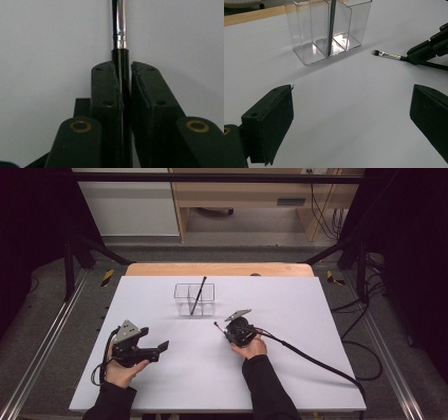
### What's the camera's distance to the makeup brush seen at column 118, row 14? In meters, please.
0.126 m.

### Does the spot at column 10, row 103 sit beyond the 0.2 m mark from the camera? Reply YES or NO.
NO.

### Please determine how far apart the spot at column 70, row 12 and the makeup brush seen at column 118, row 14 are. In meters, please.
0.024 m.

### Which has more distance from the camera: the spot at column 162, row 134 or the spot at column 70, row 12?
The spot at column 70, row 12.

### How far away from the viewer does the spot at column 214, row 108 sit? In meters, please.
0.115 m.

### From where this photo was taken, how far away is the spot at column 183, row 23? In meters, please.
0.126 m.

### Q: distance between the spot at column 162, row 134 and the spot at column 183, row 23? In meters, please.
0.071 m.

